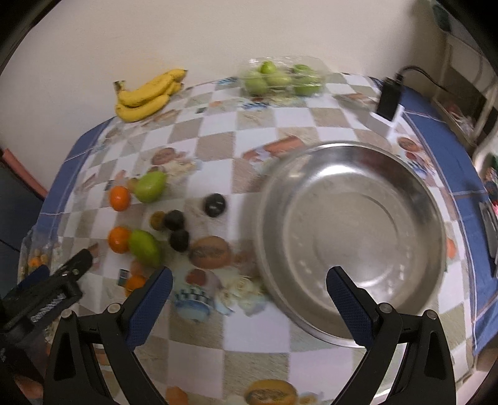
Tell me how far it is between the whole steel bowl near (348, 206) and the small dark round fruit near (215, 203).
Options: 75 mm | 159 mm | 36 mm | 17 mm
159 mm

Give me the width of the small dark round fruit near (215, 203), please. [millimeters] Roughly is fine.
27 mm.

